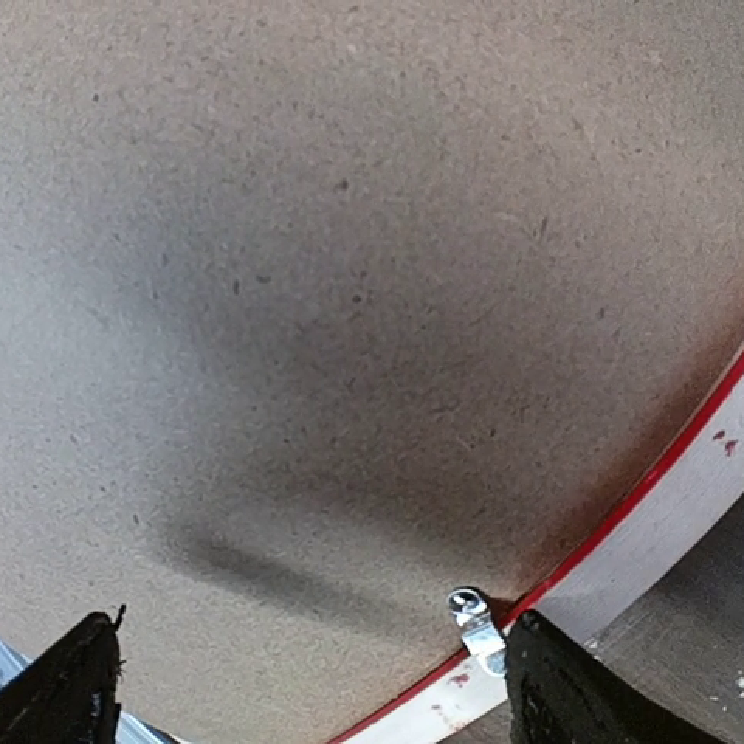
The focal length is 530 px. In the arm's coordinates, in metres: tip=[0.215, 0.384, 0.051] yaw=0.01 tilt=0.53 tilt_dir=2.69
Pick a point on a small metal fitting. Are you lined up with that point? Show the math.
Small metal fitting: pixel (484, 642)
Spot straight below the gripper: (347, 606)
Error right in the image ≈ 0.030 m
Error up in the image ≈ -0.005 m
Image right, in the arm's axes = (cos(yaw), sin(yaw)) = (cos(0.01), sin(0.01)) = (1.000, 0.010)
Image up, in the arm's axes = (-sin(yaw), cos(yaw)) = (-0.010, 1.000)
Move = error right × image right + error up × image up = 0.030 × (1.000, 0.010) + (-0.005) × (-0.010, 1.000) = (0.030, -0.005) m
New position = tip + move = (0.215, 0.384) + (0.030, -0.005) = (0.245, 0.379) m
Distance to move = √(0.030² + (-0.005)²) = 0.030 m
Lined up (within 0.02 m)? 0.030 ≥ 0.02, so no
